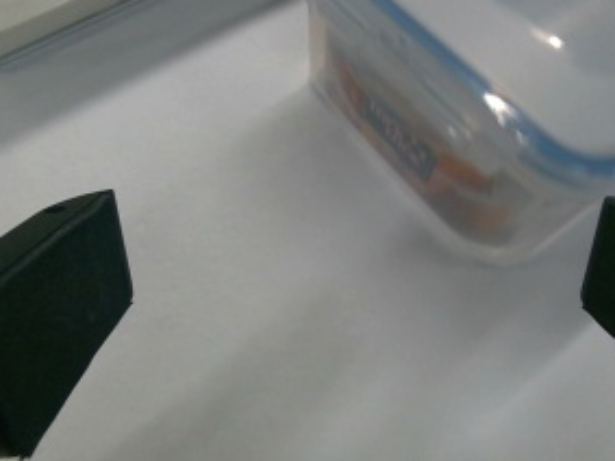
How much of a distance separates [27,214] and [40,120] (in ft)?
0.140

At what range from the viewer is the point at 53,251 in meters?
0.071

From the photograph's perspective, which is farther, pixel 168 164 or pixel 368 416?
pixel 168 164

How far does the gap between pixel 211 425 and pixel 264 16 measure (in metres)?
0.173

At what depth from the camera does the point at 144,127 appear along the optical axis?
0.615 feet

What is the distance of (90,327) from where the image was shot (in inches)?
3.17

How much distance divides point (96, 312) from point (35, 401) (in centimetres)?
1.8

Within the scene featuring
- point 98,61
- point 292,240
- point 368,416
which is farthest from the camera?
point 98,61

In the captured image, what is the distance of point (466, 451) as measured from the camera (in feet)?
0.444

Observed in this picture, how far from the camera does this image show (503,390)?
143 mm

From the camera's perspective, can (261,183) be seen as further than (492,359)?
Yes

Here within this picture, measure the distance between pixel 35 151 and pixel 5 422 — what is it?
5.78 inches

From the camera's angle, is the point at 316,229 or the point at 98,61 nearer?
the point at 316,229

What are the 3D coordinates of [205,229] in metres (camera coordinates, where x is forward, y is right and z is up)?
(0.168, -0.036, 0.000)

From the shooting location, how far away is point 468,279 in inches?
6.26

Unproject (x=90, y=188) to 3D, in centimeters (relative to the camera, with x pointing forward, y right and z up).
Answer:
(17.5, -7.9, 1.6)

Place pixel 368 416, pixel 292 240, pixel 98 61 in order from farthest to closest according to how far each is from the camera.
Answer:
pixel 98 61 > pixel 292 240 > pixel 368 416

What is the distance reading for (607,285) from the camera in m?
0.085

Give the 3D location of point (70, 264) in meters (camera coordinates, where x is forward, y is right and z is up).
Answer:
(0.075, -0.037, -0.005)

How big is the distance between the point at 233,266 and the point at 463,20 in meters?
0.156

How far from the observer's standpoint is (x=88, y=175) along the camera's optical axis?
0.178 metres

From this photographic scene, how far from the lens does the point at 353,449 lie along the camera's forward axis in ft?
0.446

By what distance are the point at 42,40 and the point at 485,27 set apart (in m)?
0.196
